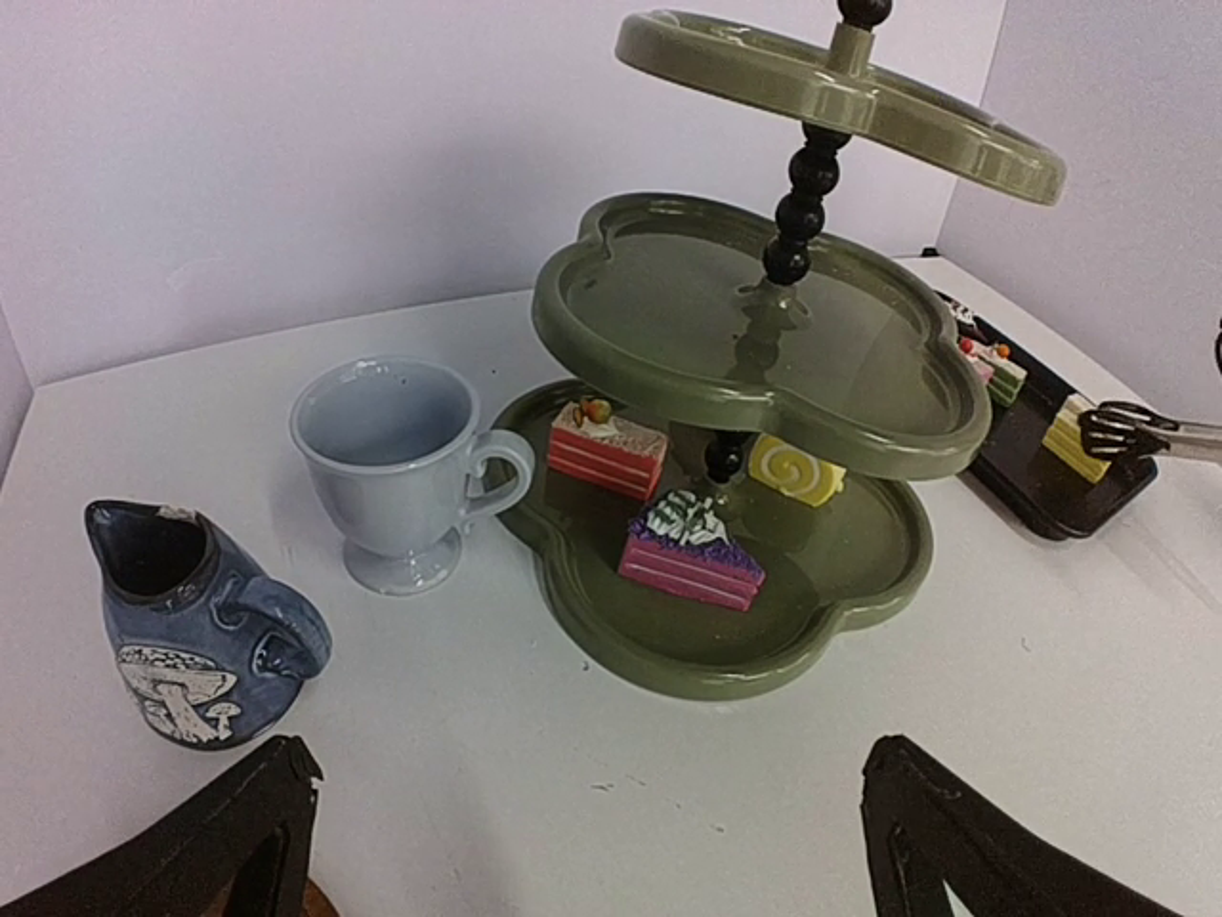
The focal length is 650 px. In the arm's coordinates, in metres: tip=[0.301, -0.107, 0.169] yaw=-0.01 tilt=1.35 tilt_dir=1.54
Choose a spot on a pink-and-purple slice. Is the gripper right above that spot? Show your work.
Pink-and-purple slice: pixel (688, 554)
Where the gripper would land: below the image
Offset right in the image ≈ 0.061 m
Offset up in the image ≈ 0.178 m
Image right, in the arm's axes = (cos(yaw), sin(yaw)) = (cos(-0.01), sin(-0.01)) = (1.000, -0.010)
Image up, in the arm's axes = (-sin(yaw), cos(yaw)) = (0.010, 1.000)
Move = offset right * image right + offset up * image up = 0.061 * (1.000, -0.010) + 0.178 * (0.010, 1.000) = (0.063, 0.177) m
New position = tip + move = (0.301, -0.107) + (0.063, 0.177) = (0.364, 0.070) m
Distance to move = sqrt(0.063^2 + 0.177^2) = 0.188 m
Lined up (within 0.02 m)? 0.188 >= 0.02, so no
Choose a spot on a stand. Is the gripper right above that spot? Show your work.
Stand: pixel (766, 327)
Where the gripper would land: below the image
Offset right in the image ≈ 0.082 m
Offset up in the image ≈ 0.216 m
Image right, in the arm's axes = (cos(yaw), sin(yaw)) = (cos(-0.01), sin(-0.01)) = (1.000, -0.010)
Image up, in the arm's axes = (-sin(yaw), cos(yaw)) = (0.010, 1.000)
Move = offset right * image right + offset up * image up = 0.082 * (1.000, -0.010) + 0.216 * (0.010, 1.000) = (0.084, 0.215) m
New position = tip + move = (0.301, -0.107) + (0.084, 0.215) = (0.385, 0.108) m
Distance to move = sqrt(0.084^2 + 0.215^2) = 0.231 m
Lined up (within 0.02 m)? 0.231 >= 0.02, so no
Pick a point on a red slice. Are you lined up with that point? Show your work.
Red slice: pixel (608, 447)
Where the gripper would land: below the image
Offset right in the image ≈ 0.022 m
Offset up in the image ≈ 0.251 m
Image right, in the arm's axes = (cos(yaw), sin(yaw)) = (cos(-0.01), sin(-0.01)) = (1.000, -0.010)
Image up, in the arm's axes = (-sin(yaw), cos(yaw)) = (0.010, 1.000)
Move = offset right * image right + offset up * image up = 0.022 * (1.000, -0.010) + 0.251 * (0.010, 1.000) = (0.025, 0.251) m
New position = tip + move = (0.301, -0.107) + (0.025, 0.251) = (0.326, 0.144) m
Distance to move = sqrt(0.025^2 + 0.251^2) = 0.252 m
Lined up (within 0.02 m)? 0.252 >= 0.02, so no
